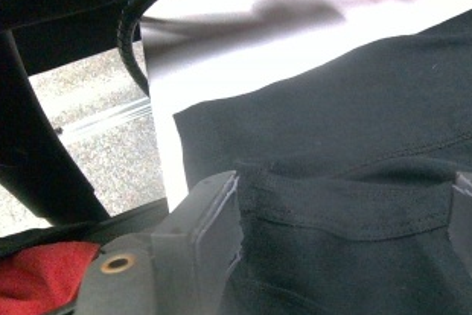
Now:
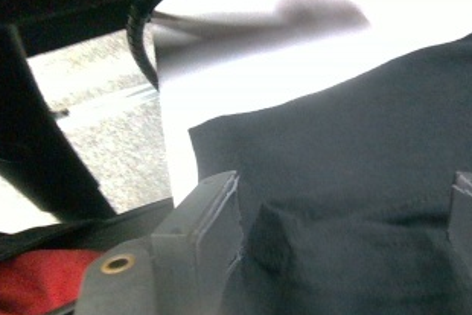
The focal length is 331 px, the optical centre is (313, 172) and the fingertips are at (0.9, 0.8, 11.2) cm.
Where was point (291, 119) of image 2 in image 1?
[267, 101]
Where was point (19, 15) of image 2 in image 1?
[17, 20]
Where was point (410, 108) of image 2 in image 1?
[373, 88]
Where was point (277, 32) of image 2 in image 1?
[256, 30]
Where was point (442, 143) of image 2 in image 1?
[401, 116]
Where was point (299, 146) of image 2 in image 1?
[275, 125]
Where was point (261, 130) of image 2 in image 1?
[240, 112]
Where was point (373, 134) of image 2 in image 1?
[343, 111]
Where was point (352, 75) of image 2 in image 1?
[319, 63]
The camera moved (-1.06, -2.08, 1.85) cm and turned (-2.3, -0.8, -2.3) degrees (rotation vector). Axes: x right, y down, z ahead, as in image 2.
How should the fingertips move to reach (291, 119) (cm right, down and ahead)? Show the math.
Same point in image 1: (267, 101)
Lens distortion: small
Without the rotation = (267, 101) rotated by (2.3, 0.8, 2.3) degrees = (274, 85)
Disparity in y = 85 - 119 = -34 px
Pixels from centre = 85 - 172 = -87 px
Depth = (focal length * move down - pixels from centre * move ahead) / disparity = (331 * (-2.08) - (-87) * 1.85) / (-34) = (-688.48 - (-160.95)) / (-34) = -527.53 / (-34) = 15.5 cm
Right of the camera = (x - centre x) * depth / focal length = (291 - 313) * 15.5 / 331 = -1.0 cm
Down from the camera = (y - centre y) * depth / focal length = (119 - 172) * 15.5 / 331 = -2.5 cm
From the fingertips = (right, down, depth) - fingertips = (-1.0, -2.5, 15.5) - (0.9, 0.8, 11.2) = (-1.9, -3.3, 4.3) cm
If I closed now, would that point be between the fingertips? no
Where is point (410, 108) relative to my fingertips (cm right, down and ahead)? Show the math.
Same point in image 1: (373, 88)
Lens distortion: small
Without the rotation = (373, 88) rotated by (2.3, 0.8, 2.3) degrees = (382, 76)
Disparity in y = 76 - 108 = -32 px
Pixels from centre = 76 - 172 = -96 px
Depth = (focal length * move down - pixels from centre * move ahead) / disparity = (331 * (-2.08) - (-96) * 1.85) / (-32) = (-688.48 - (-177.6)) / (-32) = -510.88 / (-32) = 16.0 cm
Right of the camera = (x - centre x) * depth / focal length = (410 - 313) * 16.0 / 331 = 4.7 cm
Down from the camera = (y - centre y) * depth / focal length = (108 - 172) * 16.0 / 331 = -3.1 cm
From the fingertips = (right, down, depth) - fingertips = (4.7, -3.1, 16.0) - (0.9, 0.8, 11.2) = (3.8, -3.9, 4.8) cm
If I closed now, would that point be between the fingertips? no
